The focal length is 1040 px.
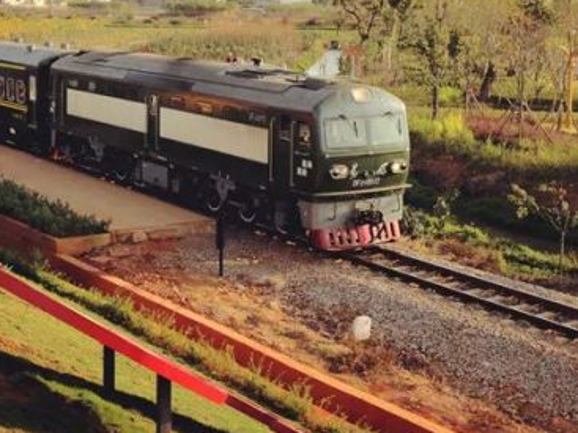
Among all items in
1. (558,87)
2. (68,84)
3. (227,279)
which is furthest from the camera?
(558,87)

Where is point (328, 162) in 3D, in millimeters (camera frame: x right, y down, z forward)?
(728, -1000, 19521)

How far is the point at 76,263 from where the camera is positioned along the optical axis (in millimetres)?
17537

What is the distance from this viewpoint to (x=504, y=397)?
45.0 feet

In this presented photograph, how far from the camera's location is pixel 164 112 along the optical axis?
23.2 m

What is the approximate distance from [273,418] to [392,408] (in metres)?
3.83

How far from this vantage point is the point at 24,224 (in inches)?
759

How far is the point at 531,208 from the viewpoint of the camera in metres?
24.6

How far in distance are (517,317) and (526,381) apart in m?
2.69

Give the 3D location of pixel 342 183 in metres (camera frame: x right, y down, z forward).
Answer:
(1.00, -0.63, 19.83)

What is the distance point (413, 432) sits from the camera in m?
12.1

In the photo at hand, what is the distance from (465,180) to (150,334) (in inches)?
580

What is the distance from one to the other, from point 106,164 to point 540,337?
13.4 meters

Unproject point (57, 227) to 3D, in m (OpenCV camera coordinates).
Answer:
(-4.23, 0.21, 18.87)

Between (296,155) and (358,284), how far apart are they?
2.96 metres

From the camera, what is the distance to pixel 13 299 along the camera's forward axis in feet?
43.5

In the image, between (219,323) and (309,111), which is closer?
(219,323)

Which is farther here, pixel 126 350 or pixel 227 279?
pixel 227 279

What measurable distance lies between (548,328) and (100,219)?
30.5ft

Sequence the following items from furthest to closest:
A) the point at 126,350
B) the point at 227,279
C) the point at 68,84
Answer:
the point at 68,84, the point at 227,279, the point at 126,350

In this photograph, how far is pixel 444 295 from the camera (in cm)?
1800

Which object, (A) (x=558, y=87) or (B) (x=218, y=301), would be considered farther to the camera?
(A) (x=558, y=87)

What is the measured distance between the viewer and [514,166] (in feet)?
88.1
